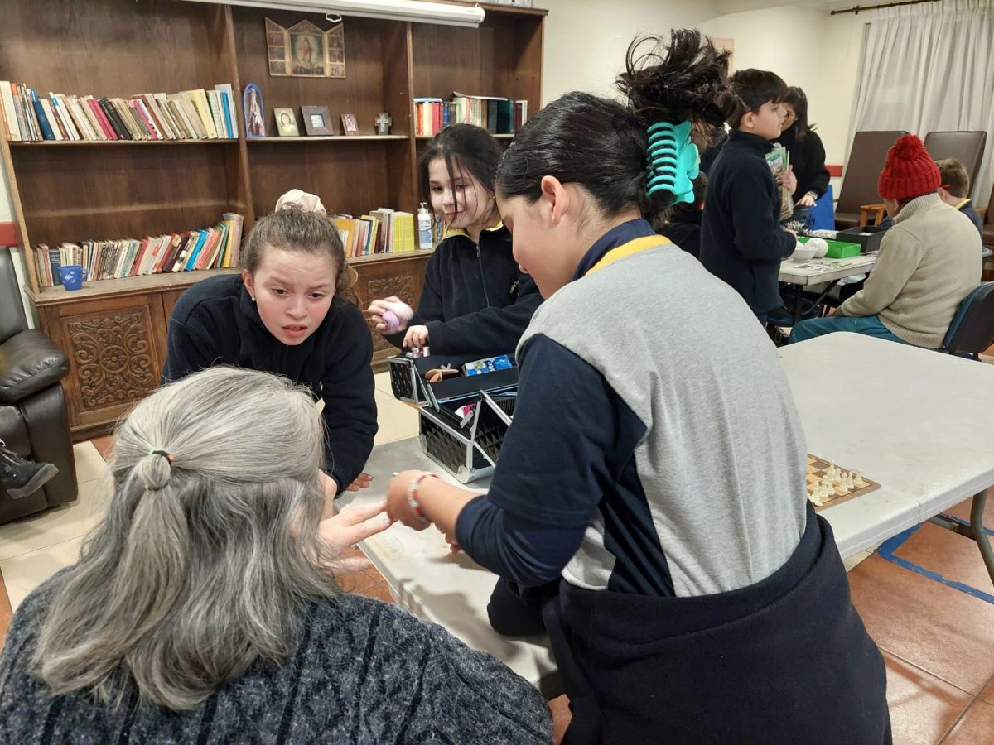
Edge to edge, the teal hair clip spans 0.2 ft.
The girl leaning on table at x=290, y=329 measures 1.4 ft across.
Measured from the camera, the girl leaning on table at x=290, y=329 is 6.0 ft away.
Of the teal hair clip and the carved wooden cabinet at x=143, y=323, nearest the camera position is the teal hair clip.
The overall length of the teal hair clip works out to 0.4 ft.
